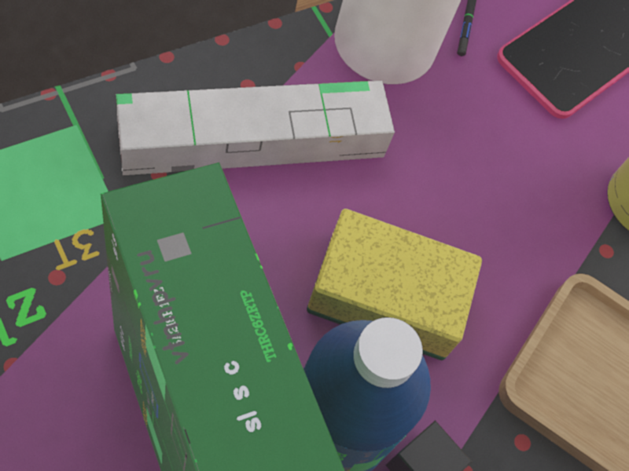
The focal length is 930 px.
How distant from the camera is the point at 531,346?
61.0 centimetres

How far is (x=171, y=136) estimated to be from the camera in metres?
0.613

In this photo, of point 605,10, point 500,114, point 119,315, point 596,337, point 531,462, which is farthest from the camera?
point 605,10

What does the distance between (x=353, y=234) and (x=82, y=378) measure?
190 mm

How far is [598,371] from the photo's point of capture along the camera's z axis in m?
0.621

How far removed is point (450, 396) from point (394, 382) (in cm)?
17.9

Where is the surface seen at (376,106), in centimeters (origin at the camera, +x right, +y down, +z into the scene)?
(4.3, -9.0, 64.9)

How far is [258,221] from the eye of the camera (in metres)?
0.635

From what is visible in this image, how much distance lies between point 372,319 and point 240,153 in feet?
0.481

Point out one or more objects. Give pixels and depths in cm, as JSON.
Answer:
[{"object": "box", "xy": [252, 126], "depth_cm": 62.6}, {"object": "sponge", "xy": [395, 281], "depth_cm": 58.7}, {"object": "bottle", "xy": [369, 388], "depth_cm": 44.4}]

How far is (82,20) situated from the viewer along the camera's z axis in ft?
3.586

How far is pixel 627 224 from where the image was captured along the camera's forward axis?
670 millimetres

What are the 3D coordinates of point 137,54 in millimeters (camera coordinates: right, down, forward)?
(-228, -233, 1201)

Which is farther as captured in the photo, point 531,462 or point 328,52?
point 328,52

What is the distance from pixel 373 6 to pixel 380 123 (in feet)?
0.262

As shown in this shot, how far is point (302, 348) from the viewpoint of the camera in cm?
59.9

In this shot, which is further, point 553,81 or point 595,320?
point 553,81

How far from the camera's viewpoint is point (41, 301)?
0.587m
